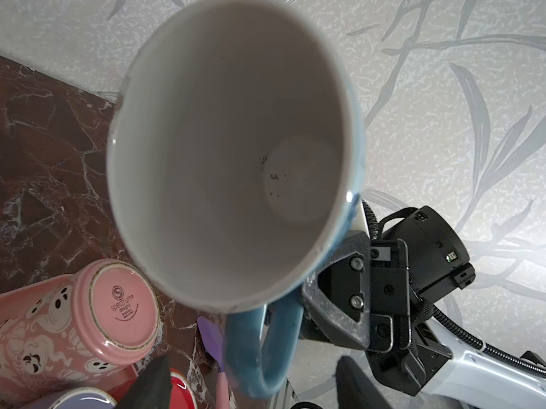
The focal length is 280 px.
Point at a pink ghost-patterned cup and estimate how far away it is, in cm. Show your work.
Location: (86, 331)
Edges: (39, 298), (94, 384)
Span in the image = √((94 − 39)² + (384 − 298)²) = 102 px
True span ≈ 7.7 cm
Distance from the camera = focal length × true span ÷ span in the image = 280 × 7.7 ÷ 102 = 21.1 cm
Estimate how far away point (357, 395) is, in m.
0.07
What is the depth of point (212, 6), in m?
0.08
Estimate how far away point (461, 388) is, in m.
0.29
